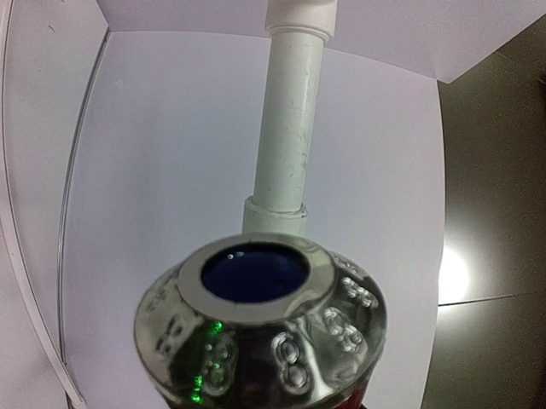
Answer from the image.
**Question:** what depth is the point at (404, 342) at
Report lengths in cm. No need to be exact.
**Answer:** 66 cm.

**Question:** Which one is closer up, the point at (387, 221) or the point at (519, 192)?
**Answer:** The point at (387, 221).

**Question:** how far away is the point at (55, 66) from the camera in this shot
Report lengths in cm. No need to be exact.
**Answer:** 41 cm.

**Question:** Can you tell how far the point at (174, 40) is from the camera (cm)? No need to be exact.
**Answer:** 64 cm.

**Question:** camera to the point at (490, 159) distance pls
Report lengths in cm. No need to be exact.
**Answer:** 78 cm.

**Question:** Kindly provide the distance between the point at (404, 342) and the point at (387, 221). Report lengths in cm. No need to be exact.
**Answer:** 33 cm.

**Question:** How far apart are the point at (490, 159) and the point at (519, 192) in real space, point to point (cm)? No need to be exact.
**Answer:** 21 cm.

**Question:** How far into the scene is the point at (382, 54), counting from the camera (cm)? No need to be exact.
**Answer:** 68 cm.

